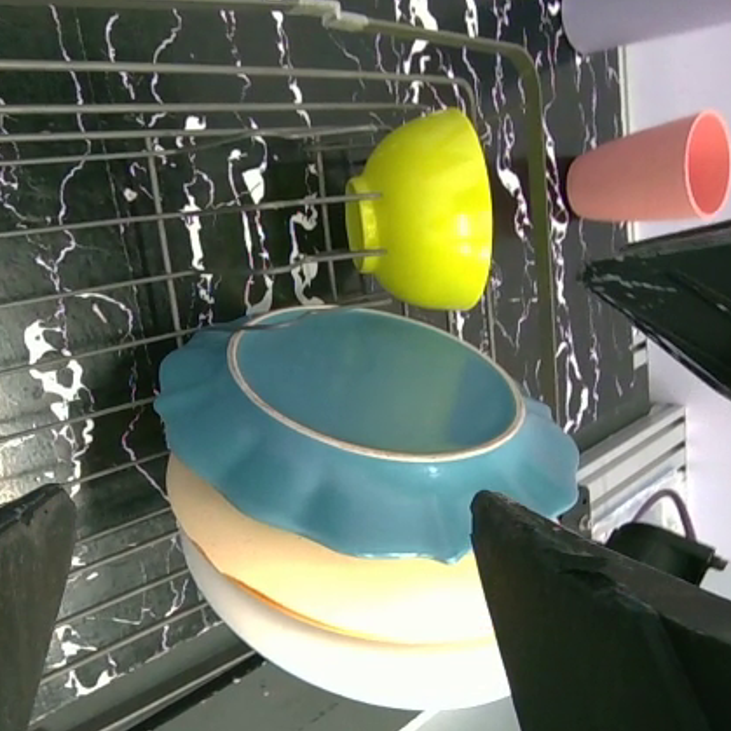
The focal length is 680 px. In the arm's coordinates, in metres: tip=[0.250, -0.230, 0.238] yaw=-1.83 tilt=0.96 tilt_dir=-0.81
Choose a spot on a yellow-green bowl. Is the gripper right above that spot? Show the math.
Yellow-green bowl: at (428, 218)
Spot straight below the gripper: (1, 413)
Offset right in the picture ~ 0.181 m
Offset up in the picture ~ 0.100 m
Picture right, in the arm's axes = (cos(yaw), sin(yaw)) = (cos(-1.83), sin(-1.83)) = (-0.256, -0.967)
Picture up, in the arm's axes = (-sin(yaw), cos(yaw)) = (0.967, -0.256)
Move = offset right * picture right + offset up * picture up = 0.181 * (-0.256, -0.967) + 0.100 * (0.967, -0.256) = (0.050, -0.201) m
Goal = tip + move = (0.250, -0.230) + (0.050, -0.201) = (0.300, -0.431) m
Length of the move = sqrt(0.050**2 + (-0.201)**2) = 0.207 m
Lined up (within 0.02 m)? 0.207 >= 0.02, so no
